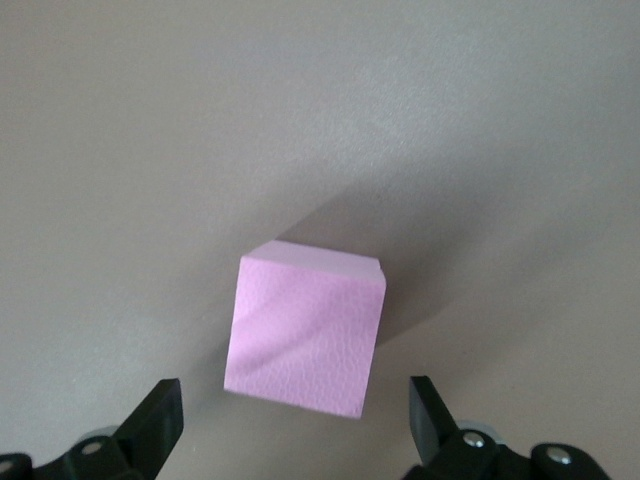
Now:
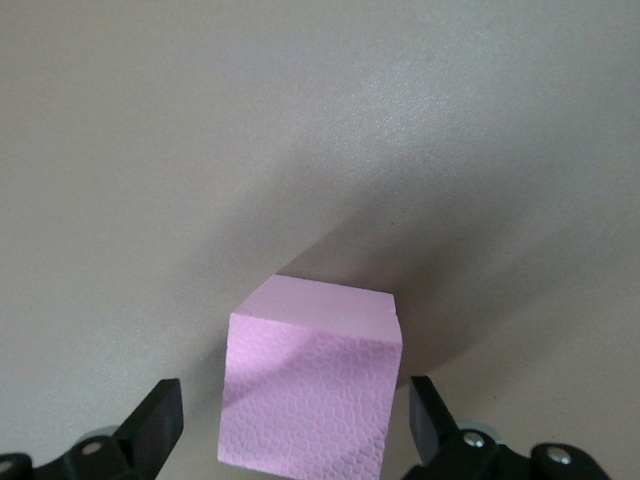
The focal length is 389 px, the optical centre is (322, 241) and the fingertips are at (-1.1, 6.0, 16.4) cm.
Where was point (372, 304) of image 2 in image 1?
[360, 262]
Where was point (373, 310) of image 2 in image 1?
[361, 265]
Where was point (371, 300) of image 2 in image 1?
[359, 260]
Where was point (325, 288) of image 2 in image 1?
[319, 250]
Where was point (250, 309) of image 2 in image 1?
[257, 256]
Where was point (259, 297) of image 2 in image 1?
[263, 251]
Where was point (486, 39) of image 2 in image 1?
[461, 40]
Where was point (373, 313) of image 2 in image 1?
[362, 267]
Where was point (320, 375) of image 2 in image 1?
[316, 310]
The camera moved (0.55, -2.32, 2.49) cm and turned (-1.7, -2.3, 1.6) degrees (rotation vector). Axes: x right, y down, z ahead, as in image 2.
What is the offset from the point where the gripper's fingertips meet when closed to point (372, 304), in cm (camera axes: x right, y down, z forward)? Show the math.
In image 1: (360, 262)
Lens distortion: small
Without the rotation = (360, 262) rotated by (1.7, 2.3, -1.6) degrees = (376, 249)
Disparity in y = 249 - 304 = -55 px
Pixels from centre = 249 - 241 = 8 px
Depth = (focal length · move down - pixels from centre · move ahead) / disparity = (389 · (-2.32) - 8 · 2.49) / (-55) = (-902.48 - 19.92) / (-55) = -922.4 / (-55) = 16.8 cm
Right of the camera = (x - centre x) · depth / focal length = (372 - 322) · 16.8 / 389 = 2.2 cm
Down from the camera = (y - centre y) · depth / focal length = (304 - 241) · 16.8 / 389 = 2.7 cm
Offset = (right, down, depth) - fingertips = (2.2, 2.7, 16.8) - (-1.1, 6.0, 16.4) = (3.3, -3.3, 0.4) cm
If I closed now, would that point be between the fingertips? no
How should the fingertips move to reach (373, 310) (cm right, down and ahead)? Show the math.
In image 1: (361, 265)
Lens distortion: small
Without the rotation = (361, 265) rotated by (1.7, 2.3, -1.6) degrees = (377, 252)
Disparity in y = 252 - 310 = -58 px
Pixels from centre = 252 - 241 = 11 px
Depth = (focal length · move down - pixels from centre · move ahead) / disparity = (389 · (-2.32) - 11 · 2.49) / (-58) = (-902.48 - 27.39) / (-58) = -929.87 / (-58) = 16.0 cm
Right of the camera = (x - centre x) · depth / focal length = (373 - 322) · 16.0 / 389 = 2.1 cm
Down from the camera = (y - centre y) · depth / focal length = (310 - 241) · 16.0 / 389 = 2.8 cm
Offset = (right, down, depth) - fingertips = (2.1, 2.8, 16.0) - (-1.1, 6.0, 16.4) = (3.2, -3.2, -0.4) cm
If I closed now, would that point be between the fingertips? no
